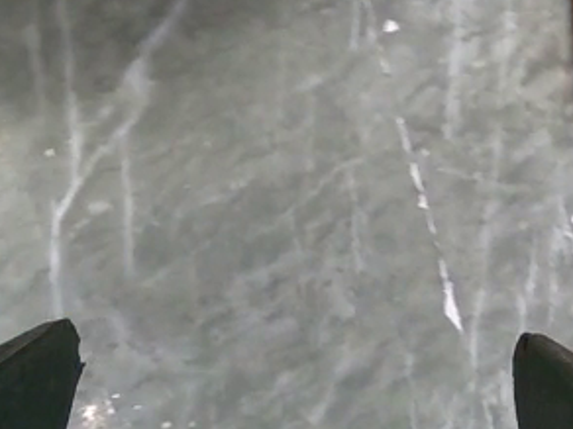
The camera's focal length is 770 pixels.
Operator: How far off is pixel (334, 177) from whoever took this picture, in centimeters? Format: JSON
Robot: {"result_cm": 35.7}
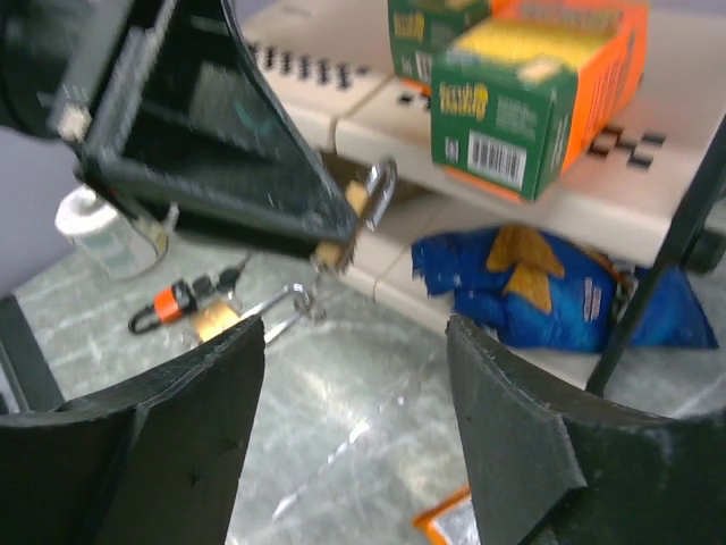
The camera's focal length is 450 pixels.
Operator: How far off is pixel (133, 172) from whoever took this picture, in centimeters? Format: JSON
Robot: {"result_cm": 13.8}
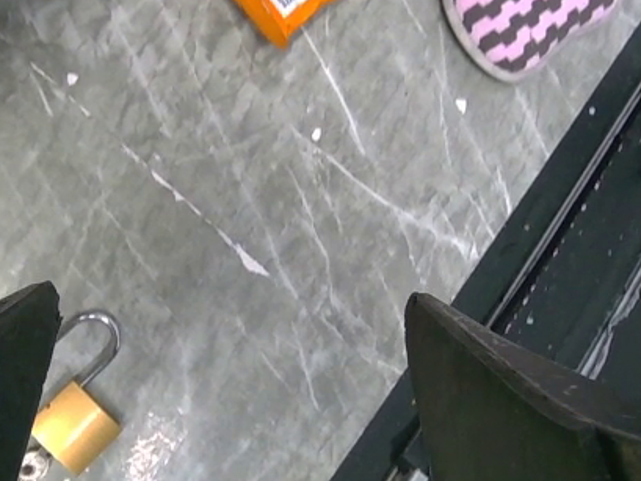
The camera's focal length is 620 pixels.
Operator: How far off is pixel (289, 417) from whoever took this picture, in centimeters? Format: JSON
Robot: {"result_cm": 34.7}
